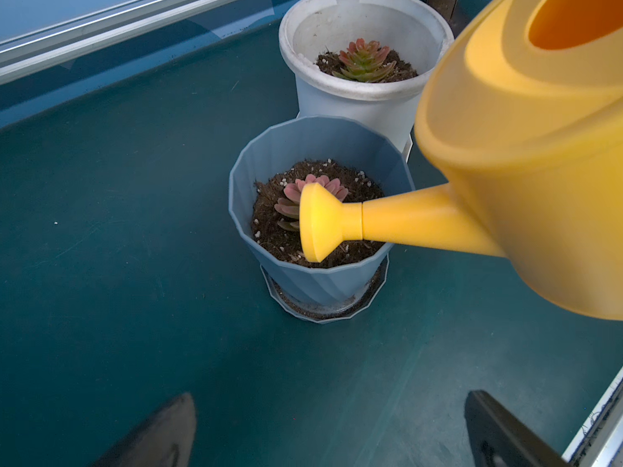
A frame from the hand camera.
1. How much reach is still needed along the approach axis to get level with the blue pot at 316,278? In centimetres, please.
9.4cm.
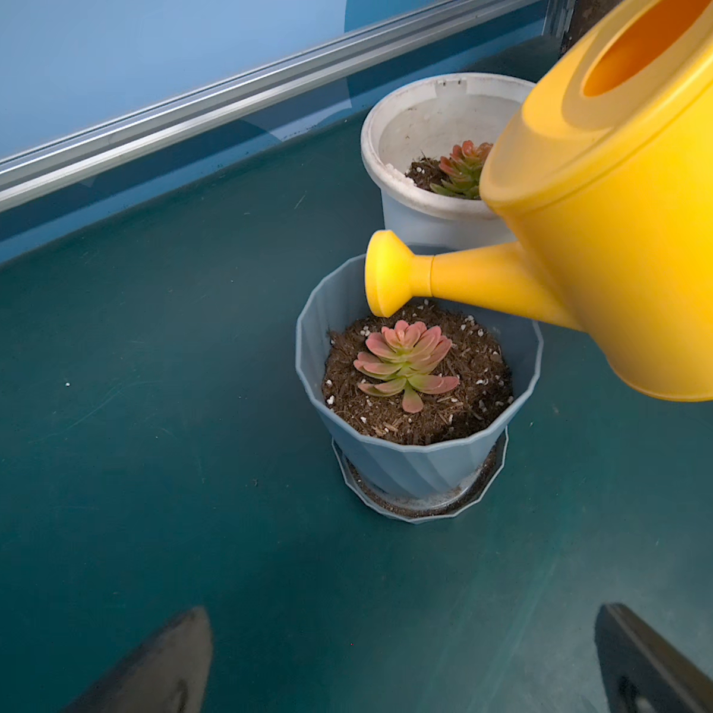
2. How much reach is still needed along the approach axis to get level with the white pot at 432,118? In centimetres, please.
32.8cm.
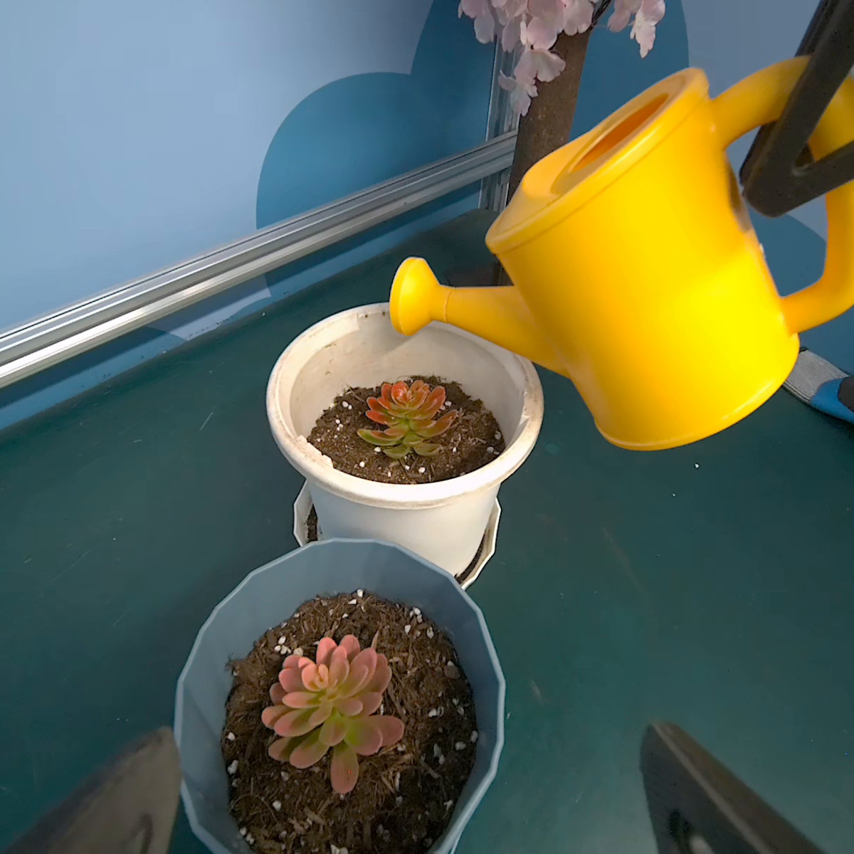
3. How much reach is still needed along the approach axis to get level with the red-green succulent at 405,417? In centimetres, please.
22.4cm.
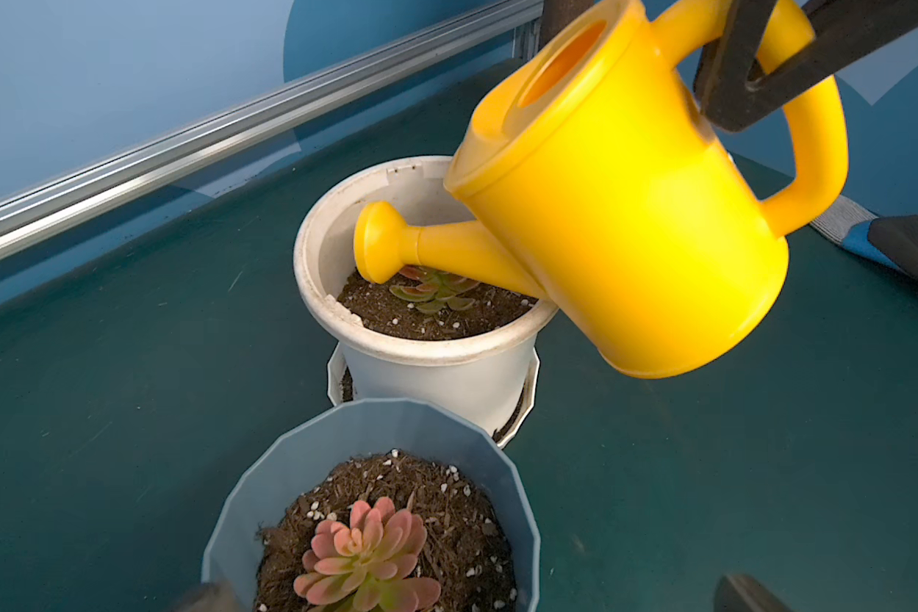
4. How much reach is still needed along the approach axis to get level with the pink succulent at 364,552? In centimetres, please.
8.9cm.
